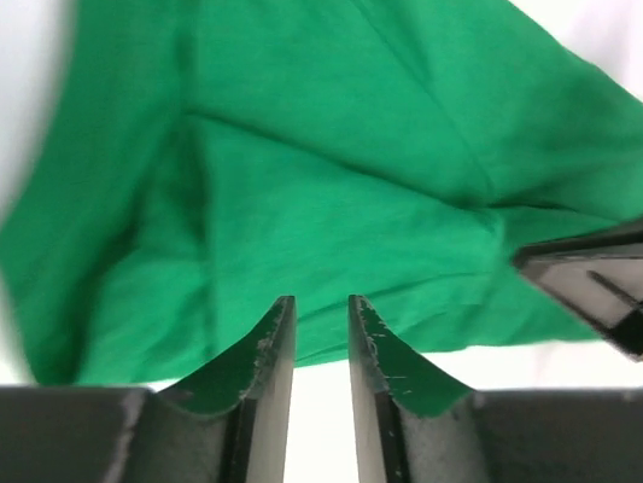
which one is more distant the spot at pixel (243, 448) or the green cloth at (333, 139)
the green cloth at (333, 139)

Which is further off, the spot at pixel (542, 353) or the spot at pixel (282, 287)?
the spot at pixel (542, 353)

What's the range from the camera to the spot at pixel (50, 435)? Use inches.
1.3 inches

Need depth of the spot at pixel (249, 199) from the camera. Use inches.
7.8 inches

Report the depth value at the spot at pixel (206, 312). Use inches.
7.7 inches

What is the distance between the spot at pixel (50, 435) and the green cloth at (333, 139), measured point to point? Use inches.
7.6 inches

